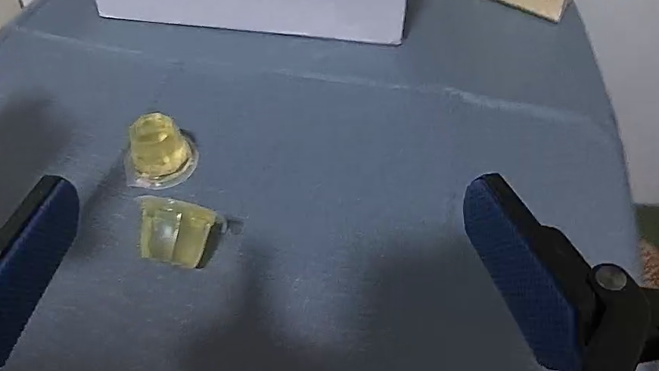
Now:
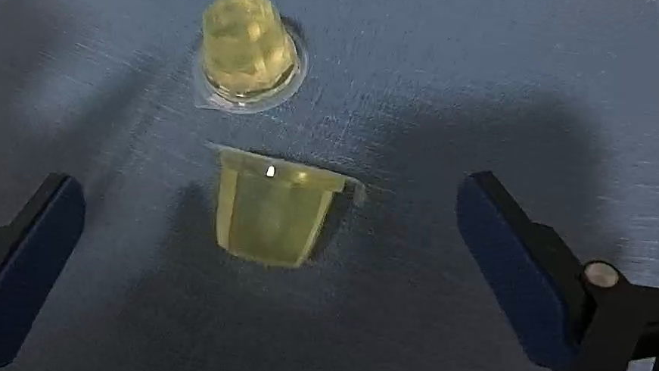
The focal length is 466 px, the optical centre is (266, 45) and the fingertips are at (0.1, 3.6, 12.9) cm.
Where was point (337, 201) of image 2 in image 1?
[214, 229]
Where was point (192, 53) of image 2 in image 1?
[123, 153]
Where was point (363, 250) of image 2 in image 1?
[232, 260]
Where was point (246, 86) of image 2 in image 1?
[159, 172]
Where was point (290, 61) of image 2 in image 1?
[186, 156]
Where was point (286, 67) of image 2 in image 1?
[183, 160]
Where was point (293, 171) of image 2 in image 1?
[186, 209]
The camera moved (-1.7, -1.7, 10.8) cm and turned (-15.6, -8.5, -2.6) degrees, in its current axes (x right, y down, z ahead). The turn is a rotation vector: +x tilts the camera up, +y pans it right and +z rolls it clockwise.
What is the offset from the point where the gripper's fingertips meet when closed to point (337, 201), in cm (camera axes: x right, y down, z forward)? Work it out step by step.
Match in image 1: (214, 229)
Lens distortion: too large to triangulate
Depth ≈ 15.0 cm
Right of the camera ≈ 2.4 cm
Down from the camera ≈ 5.3 cm
From the fingertips = (right, down, depth) - fingertips = (2.4, 5.3, 15.0) - (0.1, 3.6, 12.9) = (2.3, 1.7, 2.1) cm
Between the fingers? no
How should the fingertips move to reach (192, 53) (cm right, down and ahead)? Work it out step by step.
Match in image 1: (123, 153)
Lens distortion: too large to triangulate
Depth ≈ 19.9 cm
Right of the camera = (x - centre x) · depth / focal length = (192 - 266) · 19.9 / 466 = -3.2 cm
Down from the camera = (y - centre y) · depth / focal length = (53 - 45) · 19.9 / 466 = 0.3 cm
From the fingertips = (right, down, depth) - fingertips = (-3.2, 0.3, 19.9) - (0.1, 3.6, 12.9) = (-3.3, -3.3, 7.0) cm
Between the fingers? no
